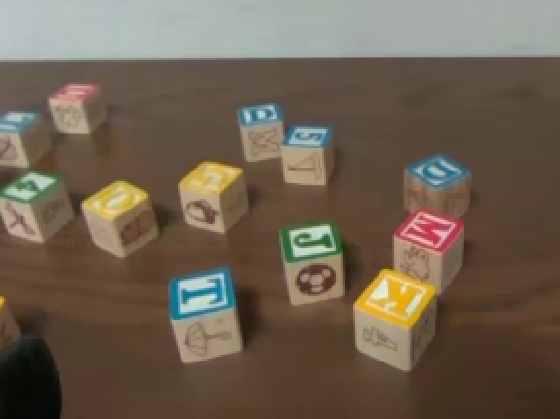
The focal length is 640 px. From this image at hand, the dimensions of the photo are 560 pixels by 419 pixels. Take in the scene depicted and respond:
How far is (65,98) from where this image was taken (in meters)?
0.517

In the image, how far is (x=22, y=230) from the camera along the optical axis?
16.45 inches

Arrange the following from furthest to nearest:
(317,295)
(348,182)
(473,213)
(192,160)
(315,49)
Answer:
(315,49), (192,160), (348,182), (473,213), (317,295)

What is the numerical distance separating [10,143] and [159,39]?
211 mm

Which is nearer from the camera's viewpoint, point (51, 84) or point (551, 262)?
point (551, 262)

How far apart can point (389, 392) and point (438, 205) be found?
0.411 ft

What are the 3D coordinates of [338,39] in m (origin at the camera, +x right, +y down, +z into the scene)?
(0.058, -0.166, 0.608)

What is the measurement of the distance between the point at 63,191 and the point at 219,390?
183 mm

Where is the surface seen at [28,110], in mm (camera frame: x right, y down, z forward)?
(-216, -88, 578)

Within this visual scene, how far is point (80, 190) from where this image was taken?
1.522 feet

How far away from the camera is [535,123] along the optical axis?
47.4 cm

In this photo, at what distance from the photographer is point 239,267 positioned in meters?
0.376

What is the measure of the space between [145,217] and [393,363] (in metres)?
0.176

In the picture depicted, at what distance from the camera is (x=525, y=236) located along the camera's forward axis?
0.368 meters

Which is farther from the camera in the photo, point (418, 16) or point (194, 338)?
point (418, 16)

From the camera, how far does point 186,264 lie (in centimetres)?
38.5

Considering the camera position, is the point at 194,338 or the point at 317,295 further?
the point at 317,295

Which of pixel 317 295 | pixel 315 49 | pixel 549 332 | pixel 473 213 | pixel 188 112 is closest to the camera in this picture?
pixel 549 332

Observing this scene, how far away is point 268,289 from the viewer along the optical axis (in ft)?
1.178

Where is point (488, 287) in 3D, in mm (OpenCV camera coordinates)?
(114, 43, 339)

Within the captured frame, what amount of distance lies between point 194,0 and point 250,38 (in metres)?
0.063

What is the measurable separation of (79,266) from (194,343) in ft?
0.374

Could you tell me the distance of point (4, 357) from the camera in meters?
0.093
